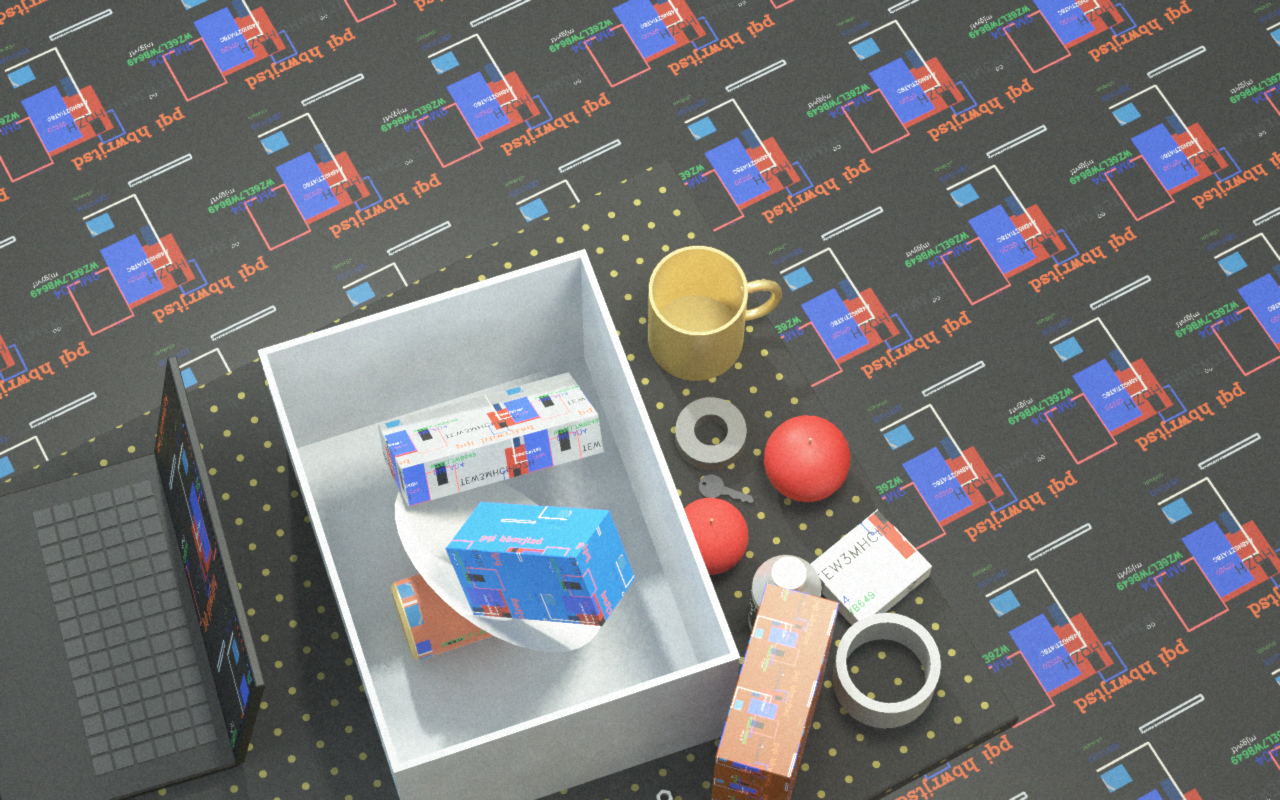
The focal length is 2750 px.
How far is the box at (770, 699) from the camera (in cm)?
224.1
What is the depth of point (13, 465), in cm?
356.3
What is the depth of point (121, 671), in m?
2.490
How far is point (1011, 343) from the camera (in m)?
3.639
